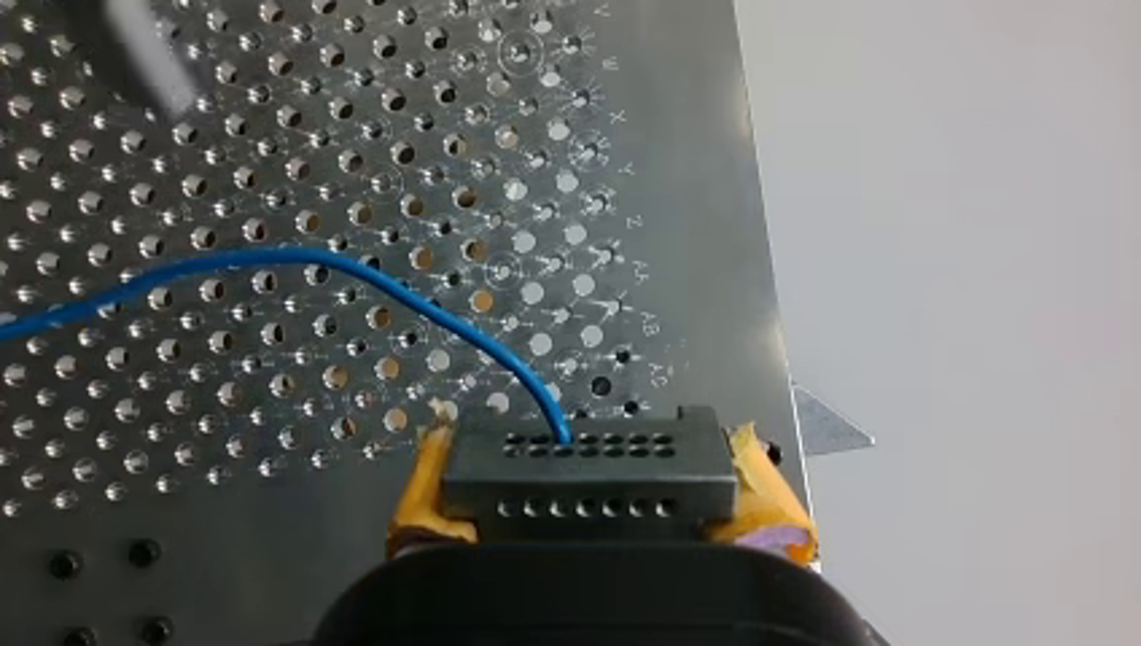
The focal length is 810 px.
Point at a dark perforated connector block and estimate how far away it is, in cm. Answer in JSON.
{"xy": [639, 483], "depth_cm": 10.8}
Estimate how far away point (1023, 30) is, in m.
0.312
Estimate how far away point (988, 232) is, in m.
0.319
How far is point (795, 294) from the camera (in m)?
0.327
